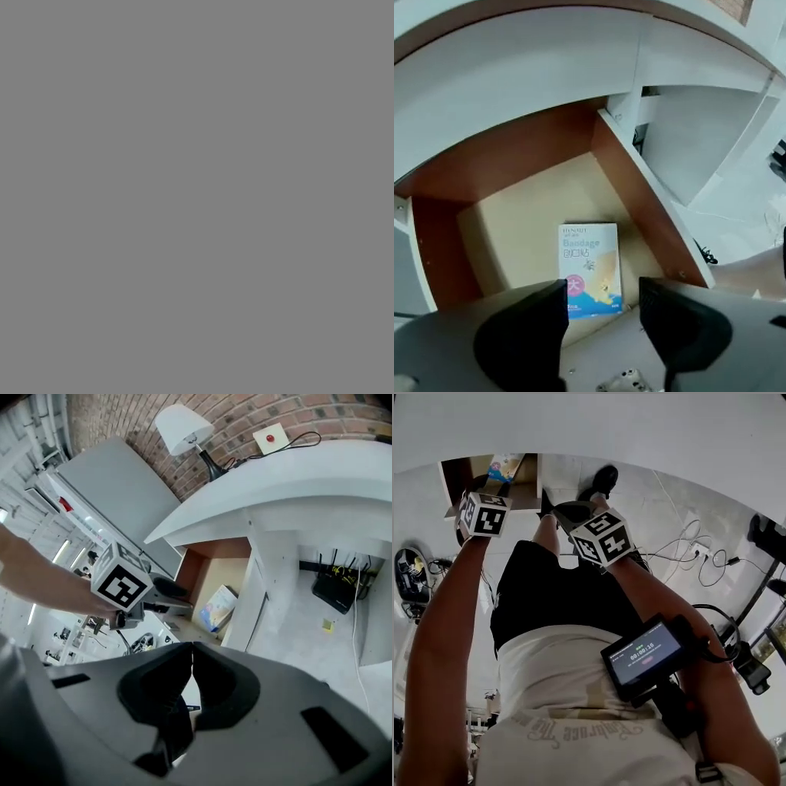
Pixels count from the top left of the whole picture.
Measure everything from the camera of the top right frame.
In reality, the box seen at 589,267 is 8.7 cm wide.
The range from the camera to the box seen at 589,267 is 21.5 cm.
